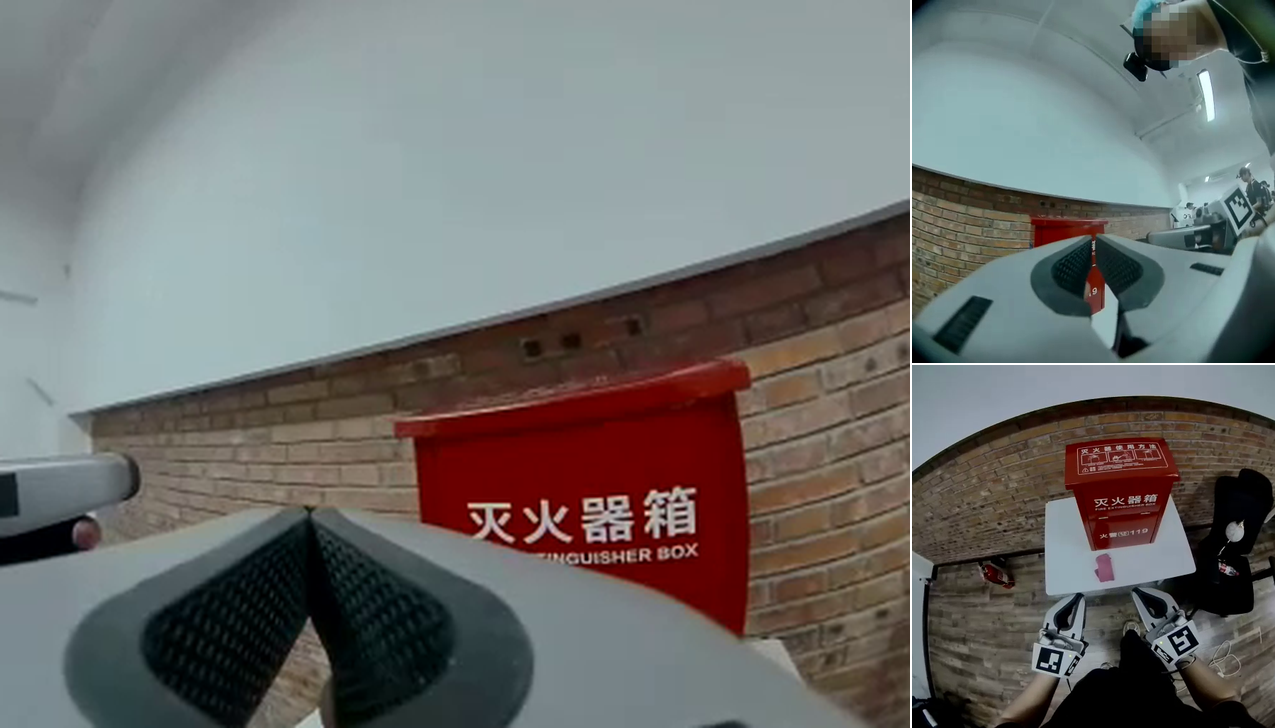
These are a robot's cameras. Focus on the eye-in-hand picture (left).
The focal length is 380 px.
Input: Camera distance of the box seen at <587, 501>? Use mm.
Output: 380
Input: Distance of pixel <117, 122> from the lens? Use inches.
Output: 53.3
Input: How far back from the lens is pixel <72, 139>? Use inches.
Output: 50.4
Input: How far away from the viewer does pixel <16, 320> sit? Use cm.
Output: 119.6
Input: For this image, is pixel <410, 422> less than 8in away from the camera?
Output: No.
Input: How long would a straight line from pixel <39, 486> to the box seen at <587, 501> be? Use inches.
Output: 16.4
